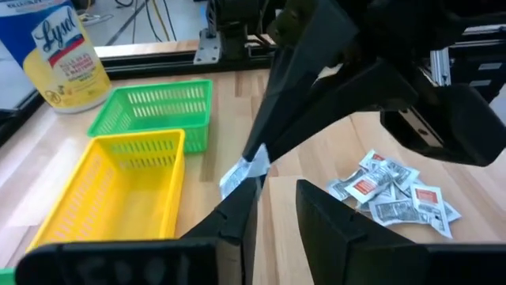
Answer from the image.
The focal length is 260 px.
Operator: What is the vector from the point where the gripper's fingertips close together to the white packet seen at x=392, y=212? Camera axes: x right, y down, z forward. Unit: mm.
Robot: (135, 52, 159)
